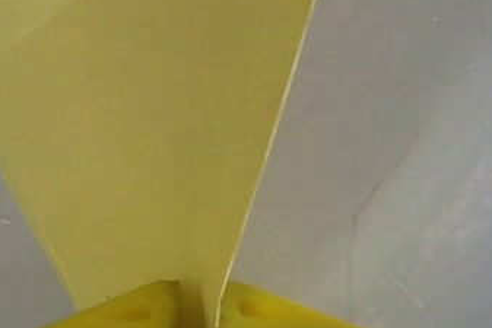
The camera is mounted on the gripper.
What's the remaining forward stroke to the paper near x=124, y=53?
2.9 cm
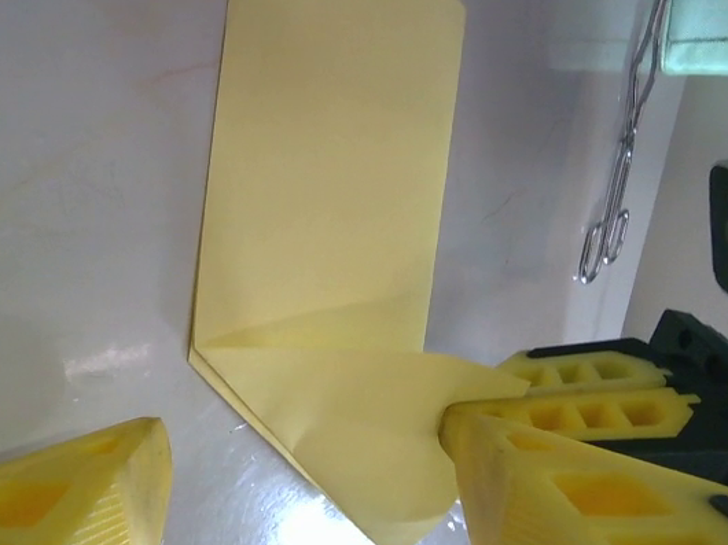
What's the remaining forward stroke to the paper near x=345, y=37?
7.4 cm
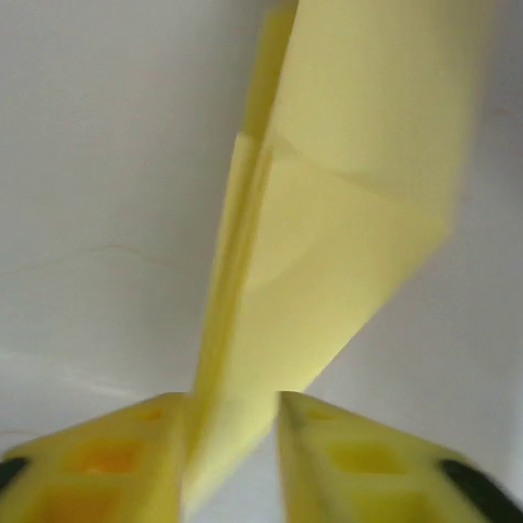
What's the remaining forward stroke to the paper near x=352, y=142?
9.6 cm
